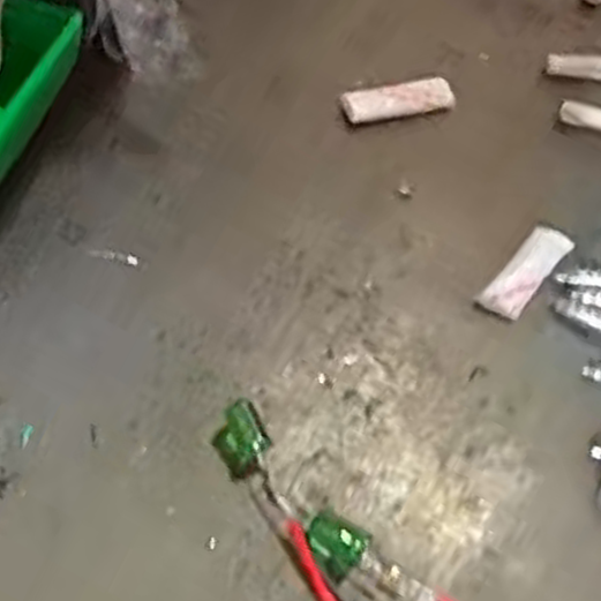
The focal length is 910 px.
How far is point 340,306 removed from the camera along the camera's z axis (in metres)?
0.157

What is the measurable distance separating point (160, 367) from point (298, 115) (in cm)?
6.4

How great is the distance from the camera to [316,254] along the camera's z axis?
0.163 meters

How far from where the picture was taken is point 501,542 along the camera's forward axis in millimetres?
137

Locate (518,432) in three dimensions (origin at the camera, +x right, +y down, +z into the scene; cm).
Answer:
(3.3, 2.1, 14.8)

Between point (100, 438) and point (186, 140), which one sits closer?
point (100, 438)

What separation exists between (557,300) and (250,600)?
75 mm

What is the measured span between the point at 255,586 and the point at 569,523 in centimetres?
4.9

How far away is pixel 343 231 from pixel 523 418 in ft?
0.146

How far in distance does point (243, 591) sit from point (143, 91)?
9.2 cm

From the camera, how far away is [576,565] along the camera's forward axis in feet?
0.445

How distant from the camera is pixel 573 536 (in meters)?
0.138

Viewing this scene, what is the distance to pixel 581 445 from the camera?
0.146 m

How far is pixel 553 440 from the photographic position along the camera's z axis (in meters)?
0.147

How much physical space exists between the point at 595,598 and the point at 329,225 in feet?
0.243

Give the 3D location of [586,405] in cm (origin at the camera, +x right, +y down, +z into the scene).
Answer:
(4.4, 1.7, 15.1)

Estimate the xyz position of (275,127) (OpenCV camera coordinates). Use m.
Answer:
(-0.006, -0.032, 0.178)

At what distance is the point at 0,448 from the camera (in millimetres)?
127

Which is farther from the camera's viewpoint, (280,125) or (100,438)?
(280,125)

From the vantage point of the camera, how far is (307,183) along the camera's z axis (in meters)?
0.171
